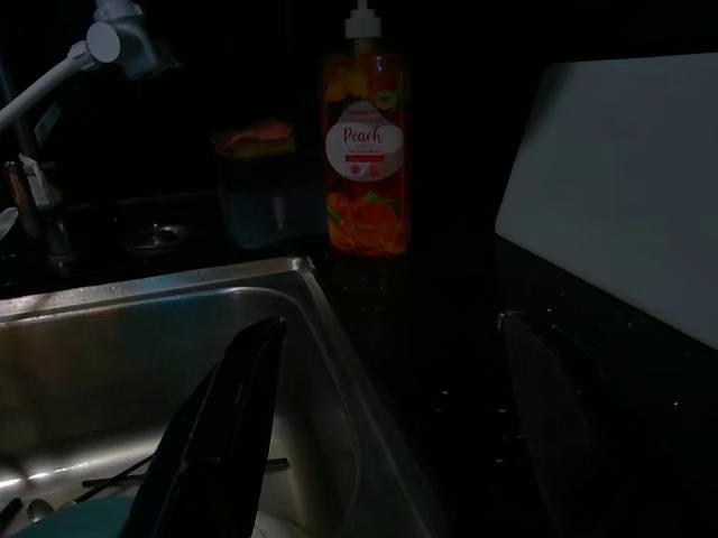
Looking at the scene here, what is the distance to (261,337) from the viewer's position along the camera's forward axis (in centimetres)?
9.3

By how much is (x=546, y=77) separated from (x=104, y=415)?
24.87 inches

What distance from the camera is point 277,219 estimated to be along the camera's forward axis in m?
0.545

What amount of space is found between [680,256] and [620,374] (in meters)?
0.118

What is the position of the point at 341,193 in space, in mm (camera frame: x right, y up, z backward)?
(-15, 66, -474)

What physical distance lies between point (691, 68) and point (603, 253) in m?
0.157

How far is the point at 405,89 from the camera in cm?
43.1

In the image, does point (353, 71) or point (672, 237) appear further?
point (353, 71)

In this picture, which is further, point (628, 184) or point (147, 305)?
point (147, 305)

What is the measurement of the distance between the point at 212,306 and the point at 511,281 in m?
0.324

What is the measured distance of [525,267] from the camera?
1.491ft

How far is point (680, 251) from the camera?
0.343 metres

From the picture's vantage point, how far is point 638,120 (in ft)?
1.268

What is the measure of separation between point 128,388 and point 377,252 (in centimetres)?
33.3

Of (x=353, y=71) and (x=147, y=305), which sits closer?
(x=353, y=71)

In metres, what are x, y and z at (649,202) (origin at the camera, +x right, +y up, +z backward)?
(0.241, 0.044, -0.371)

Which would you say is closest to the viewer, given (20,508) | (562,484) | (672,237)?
(562,484)

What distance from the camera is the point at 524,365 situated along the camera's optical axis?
0.096 meters

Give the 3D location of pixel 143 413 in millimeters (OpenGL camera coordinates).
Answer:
(-258, -190, -545)

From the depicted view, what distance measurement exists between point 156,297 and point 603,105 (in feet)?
1.623

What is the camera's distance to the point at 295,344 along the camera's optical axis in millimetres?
475

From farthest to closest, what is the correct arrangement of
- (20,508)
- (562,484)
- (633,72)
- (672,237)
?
(20,508), (633,72), (672,237), (562,484)

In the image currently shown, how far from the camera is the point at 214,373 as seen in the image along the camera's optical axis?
0.263 feet
